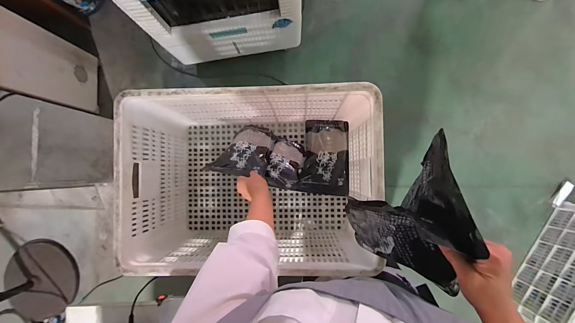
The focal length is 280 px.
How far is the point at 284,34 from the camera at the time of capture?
47.53 inches

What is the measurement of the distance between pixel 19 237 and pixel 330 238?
5.505ft

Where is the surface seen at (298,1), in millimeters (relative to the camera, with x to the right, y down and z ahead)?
(41, -612, 1057)

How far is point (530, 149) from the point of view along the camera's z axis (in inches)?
55.81

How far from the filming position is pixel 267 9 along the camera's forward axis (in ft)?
3.506

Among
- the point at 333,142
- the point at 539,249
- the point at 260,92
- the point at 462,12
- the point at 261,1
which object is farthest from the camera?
the point at 462,12

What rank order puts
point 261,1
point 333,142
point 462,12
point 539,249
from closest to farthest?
1. point 333,142
2. point 261,1
3. point 539,249
4. point 462,12

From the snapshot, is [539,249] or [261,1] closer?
[261,1]

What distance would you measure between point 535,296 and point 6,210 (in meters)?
2.539

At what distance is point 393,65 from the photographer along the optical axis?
1.349m

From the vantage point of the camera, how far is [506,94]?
4.848 ft

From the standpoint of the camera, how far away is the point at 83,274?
4.858 feet

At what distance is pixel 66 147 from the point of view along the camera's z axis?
1147 mm

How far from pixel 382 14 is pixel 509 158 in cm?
101.6

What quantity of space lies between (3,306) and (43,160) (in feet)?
3.239

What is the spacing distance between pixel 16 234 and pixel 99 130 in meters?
0.757

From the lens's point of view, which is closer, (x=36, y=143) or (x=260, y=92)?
(x=260, y=92)

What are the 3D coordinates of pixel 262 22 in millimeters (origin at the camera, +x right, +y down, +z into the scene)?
(-101, -565, 1119)

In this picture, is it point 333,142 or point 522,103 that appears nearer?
point 333,142

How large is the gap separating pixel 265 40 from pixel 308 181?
2.287 feet

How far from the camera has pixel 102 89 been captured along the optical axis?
4.961 feet

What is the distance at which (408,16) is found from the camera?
1.405 metres

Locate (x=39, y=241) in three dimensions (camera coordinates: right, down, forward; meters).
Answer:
(-1.313, 0.423, 1.461)
